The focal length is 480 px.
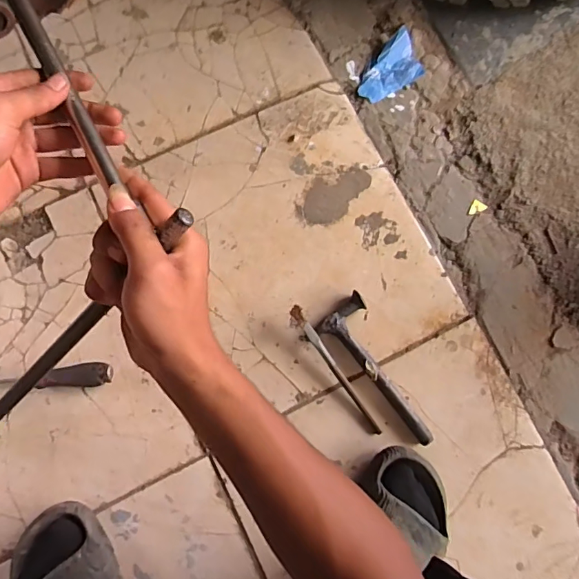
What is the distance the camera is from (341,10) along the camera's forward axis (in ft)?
2.346

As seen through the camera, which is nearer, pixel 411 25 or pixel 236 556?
pixel 236 556

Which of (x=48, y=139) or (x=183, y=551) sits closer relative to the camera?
(x=48, y=139)

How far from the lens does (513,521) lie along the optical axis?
626 mm

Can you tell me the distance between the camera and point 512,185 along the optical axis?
687 millimetres

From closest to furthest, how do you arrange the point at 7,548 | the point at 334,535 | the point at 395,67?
the point at 334,535
the point at 7,548
the point at 395,67

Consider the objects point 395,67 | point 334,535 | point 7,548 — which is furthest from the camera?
point 395,67

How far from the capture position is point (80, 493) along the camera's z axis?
598 mm

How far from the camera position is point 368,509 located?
35.4 centimetres

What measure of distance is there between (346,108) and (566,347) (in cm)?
45.2

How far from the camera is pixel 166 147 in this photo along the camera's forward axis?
2.182ft

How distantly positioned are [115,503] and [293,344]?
0.957ft

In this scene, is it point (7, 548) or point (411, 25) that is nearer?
point (7, 548)

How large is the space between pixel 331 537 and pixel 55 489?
16.57 inches

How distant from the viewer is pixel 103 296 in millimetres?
324

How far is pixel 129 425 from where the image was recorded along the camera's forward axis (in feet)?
2.028

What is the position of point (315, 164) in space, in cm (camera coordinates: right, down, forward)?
(3.7, -18.3, 67.2)

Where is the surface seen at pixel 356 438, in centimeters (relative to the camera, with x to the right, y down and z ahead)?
(8.5, 18.8, 62.4)

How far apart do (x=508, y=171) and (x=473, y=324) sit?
9.23 inches

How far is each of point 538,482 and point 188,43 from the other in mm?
781

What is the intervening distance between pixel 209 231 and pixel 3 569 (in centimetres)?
47.5

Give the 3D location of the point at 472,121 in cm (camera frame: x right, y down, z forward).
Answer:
(27.5, -25.5, 70.1)
